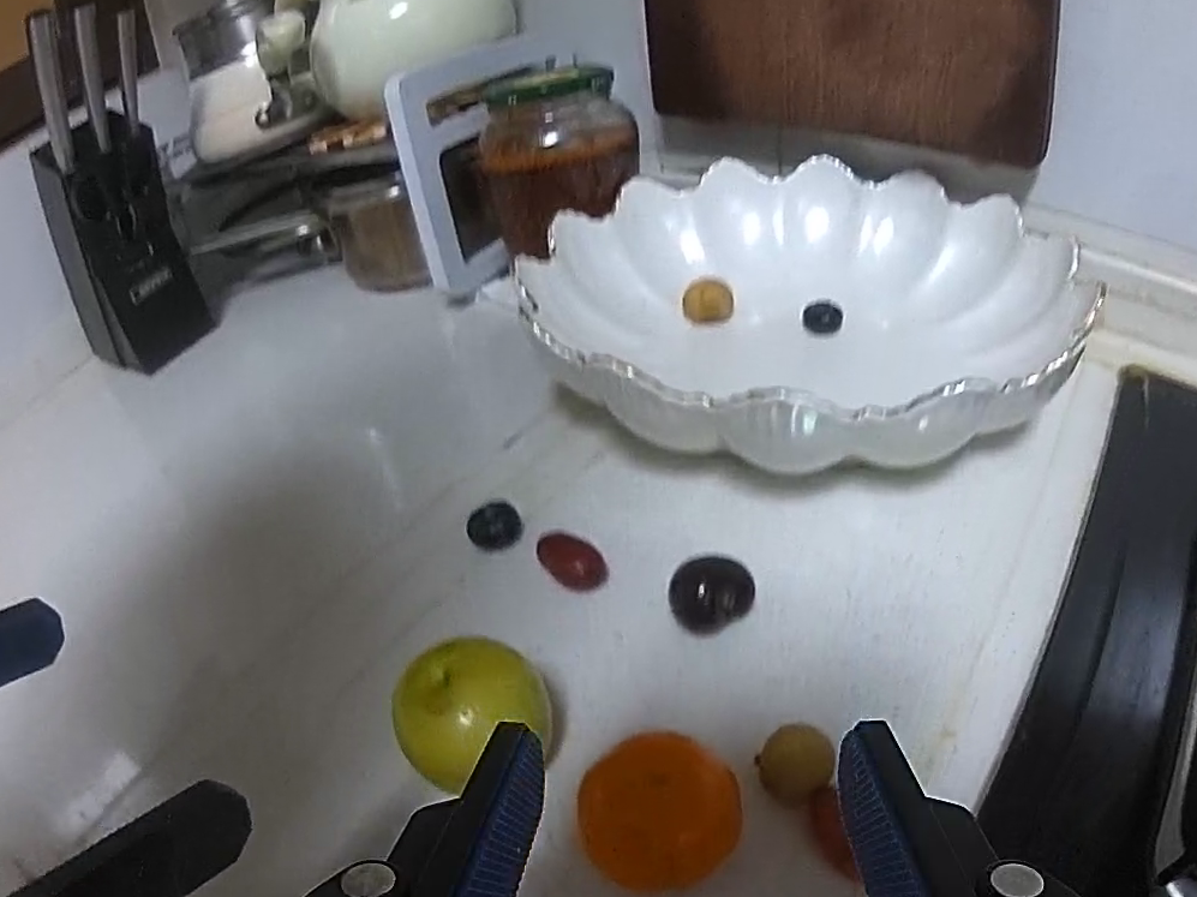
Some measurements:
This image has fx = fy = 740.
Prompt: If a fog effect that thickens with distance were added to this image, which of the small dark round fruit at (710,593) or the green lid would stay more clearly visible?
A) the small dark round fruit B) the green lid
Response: A

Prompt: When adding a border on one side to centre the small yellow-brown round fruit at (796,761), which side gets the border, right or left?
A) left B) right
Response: B

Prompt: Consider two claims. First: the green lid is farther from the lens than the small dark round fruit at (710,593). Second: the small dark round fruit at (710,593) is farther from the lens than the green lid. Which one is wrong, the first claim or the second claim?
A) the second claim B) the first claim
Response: A

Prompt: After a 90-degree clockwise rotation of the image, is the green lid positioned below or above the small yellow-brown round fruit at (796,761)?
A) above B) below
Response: A

